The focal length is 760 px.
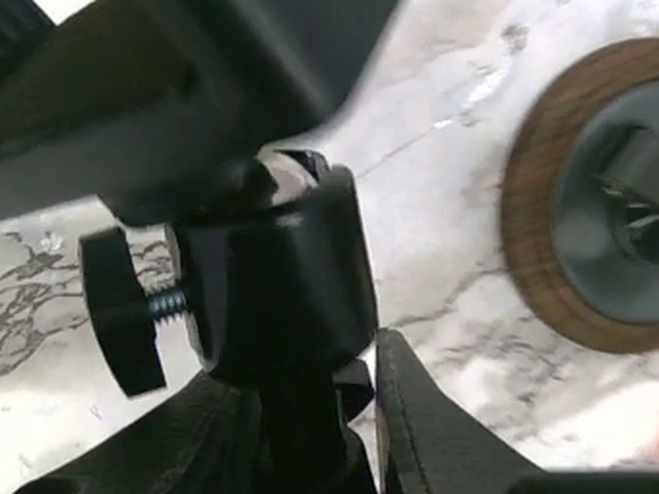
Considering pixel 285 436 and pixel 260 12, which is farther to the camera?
pixel 285 436

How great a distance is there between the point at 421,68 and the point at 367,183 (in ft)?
0.110

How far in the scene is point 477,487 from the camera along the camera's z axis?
0.240 ft

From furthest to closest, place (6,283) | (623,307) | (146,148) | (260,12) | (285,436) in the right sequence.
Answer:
(623,307) → (6,283) → (285,436) → (146,148) → (260,12)

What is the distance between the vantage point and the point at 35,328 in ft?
0.631

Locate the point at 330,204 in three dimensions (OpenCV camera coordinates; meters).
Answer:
(0.000, -0.005, 0.096)

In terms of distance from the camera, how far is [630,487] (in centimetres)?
3.4

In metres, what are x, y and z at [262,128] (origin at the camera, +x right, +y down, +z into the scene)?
(-0.006, -0.011, 0.071)

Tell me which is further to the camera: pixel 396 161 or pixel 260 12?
pixel 396 161

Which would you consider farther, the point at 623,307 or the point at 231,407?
the point at 623,307

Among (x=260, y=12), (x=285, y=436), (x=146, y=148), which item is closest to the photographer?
(x=260, y=12)

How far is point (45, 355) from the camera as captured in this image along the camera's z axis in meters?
0.194

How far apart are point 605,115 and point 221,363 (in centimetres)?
14.5

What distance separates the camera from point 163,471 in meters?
0.081

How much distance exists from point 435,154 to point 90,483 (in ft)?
0.490

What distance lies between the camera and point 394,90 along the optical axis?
0.201 metres

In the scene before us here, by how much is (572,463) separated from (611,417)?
0.019 m

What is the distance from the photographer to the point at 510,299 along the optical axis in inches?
8.71

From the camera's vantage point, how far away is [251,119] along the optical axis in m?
0.070

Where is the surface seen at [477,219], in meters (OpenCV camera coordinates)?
(0.042, -0.008, 0.214)

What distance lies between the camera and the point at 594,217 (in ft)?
0.690

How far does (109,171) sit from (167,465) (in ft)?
0.117

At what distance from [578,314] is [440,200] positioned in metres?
0.054
